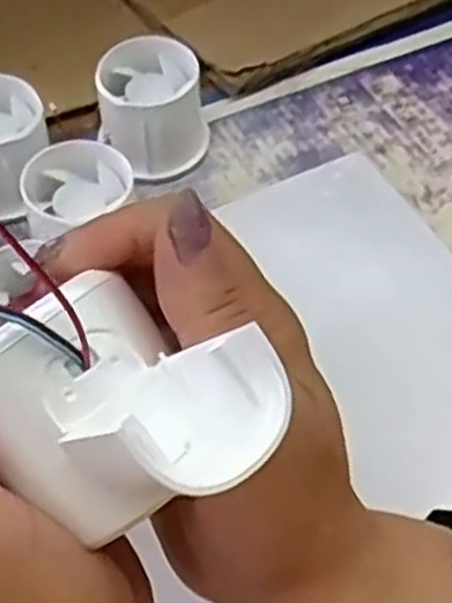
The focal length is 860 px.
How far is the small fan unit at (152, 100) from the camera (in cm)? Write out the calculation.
Edge pixels: (150, 35), (150, 182)
True size: about 7.5 cm
Size in pixels = 182 - 35 = 147 px
Depth = focal length * true size / size in pixels = 860 * 7.5 / 147 = 43.9 cm
